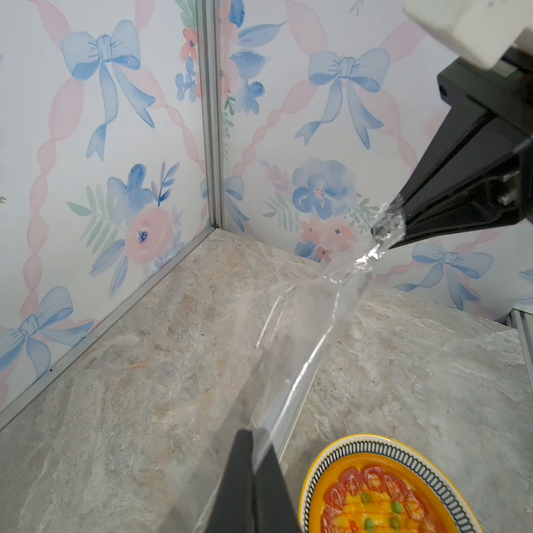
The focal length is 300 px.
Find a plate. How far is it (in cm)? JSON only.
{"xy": [367, 472], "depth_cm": 37.9}
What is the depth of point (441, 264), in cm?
65.2
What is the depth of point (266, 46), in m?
0.592
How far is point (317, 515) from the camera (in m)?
0.343
